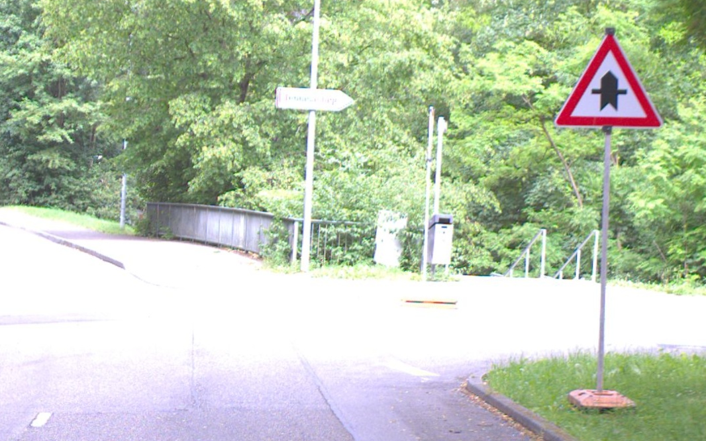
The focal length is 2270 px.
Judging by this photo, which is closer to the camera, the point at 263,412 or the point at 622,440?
the point at 622,440

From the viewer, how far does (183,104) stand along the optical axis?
59508mm

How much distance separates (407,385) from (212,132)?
36528mm

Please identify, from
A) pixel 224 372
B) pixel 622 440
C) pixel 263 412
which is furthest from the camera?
pixel 224 372

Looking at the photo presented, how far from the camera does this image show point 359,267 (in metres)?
41.0

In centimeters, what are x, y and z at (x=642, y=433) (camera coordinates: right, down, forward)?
(203, 148, 1598)

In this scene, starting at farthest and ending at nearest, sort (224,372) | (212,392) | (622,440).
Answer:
(224,372), (212,392), (622,440)

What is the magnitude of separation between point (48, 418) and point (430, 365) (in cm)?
705

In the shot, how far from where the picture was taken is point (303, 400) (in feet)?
61.3

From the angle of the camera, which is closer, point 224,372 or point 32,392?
point 32,392

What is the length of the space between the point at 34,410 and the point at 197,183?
4555cm

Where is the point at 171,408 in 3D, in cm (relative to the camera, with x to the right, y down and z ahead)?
(-142, 146, 1765)

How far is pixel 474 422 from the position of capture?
17130 mm

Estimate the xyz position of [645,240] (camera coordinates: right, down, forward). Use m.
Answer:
(6.58, 0.45, 51.33)

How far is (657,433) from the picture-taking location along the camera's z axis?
51.8 feet

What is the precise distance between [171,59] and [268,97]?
5850mm

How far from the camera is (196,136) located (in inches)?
2230

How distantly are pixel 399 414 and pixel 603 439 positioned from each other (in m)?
2.81

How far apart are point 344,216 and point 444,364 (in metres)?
19.7

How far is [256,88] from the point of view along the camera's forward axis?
62.6 m

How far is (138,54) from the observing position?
59425 millimetres

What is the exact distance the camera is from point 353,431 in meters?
16.3
